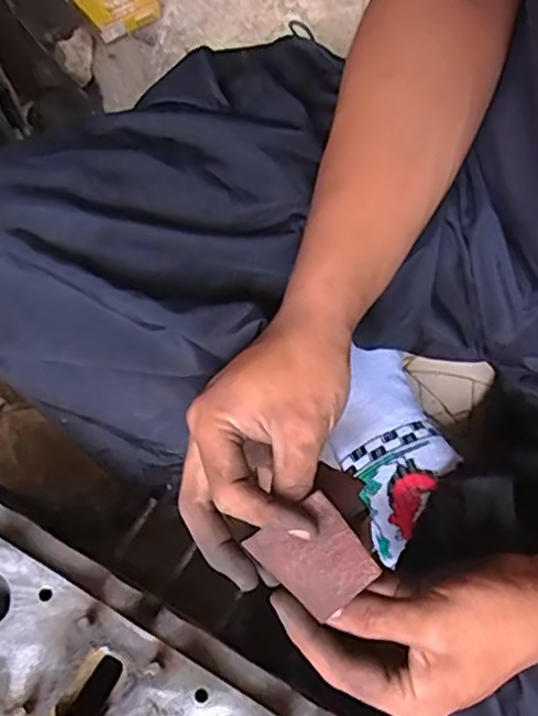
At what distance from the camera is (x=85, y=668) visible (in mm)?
360

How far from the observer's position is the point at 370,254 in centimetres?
37.9

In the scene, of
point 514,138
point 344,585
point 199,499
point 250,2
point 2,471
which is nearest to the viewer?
point 344,585

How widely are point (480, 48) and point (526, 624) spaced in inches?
12.67

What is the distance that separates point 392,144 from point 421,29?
69 millimetres

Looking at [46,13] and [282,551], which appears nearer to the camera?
[282,551]

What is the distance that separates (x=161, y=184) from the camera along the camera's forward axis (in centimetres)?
39.7

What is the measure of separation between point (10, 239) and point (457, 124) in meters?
0.267

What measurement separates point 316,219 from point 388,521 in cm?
21.1

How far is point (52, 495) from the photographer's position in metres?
0.542

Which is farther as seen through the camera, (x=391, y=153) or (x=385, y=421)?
(x=385, y=421)

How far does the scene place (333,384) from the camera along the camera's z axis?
34.7 centimetres

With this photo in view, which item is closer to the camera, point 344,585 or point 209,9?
point 344,585

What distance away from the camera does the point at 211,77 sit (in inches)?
17.11

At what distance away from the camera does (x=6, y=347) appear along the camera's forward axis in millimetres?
396

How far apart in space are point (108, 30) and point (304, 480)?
1.790 ft

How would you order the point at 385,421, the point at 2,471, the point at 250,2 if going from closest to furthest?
the point at 385,421 → the point at 2,471 → the point at 250,2

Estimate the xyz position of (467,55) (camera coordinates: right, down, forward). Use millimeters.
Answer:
(117, -178, 394)

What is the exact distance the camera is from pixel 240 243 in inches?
16.10

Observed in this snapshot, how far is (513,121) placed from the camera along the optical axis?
1.352ft

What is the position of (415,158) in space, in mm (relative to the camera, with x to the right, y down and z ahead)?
(87, -117, 393)

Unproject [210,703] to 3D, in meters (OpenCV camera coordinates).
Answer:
(-0.031, 0.187, 0.353)

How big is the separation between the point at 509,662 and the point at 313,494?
0.124 meters
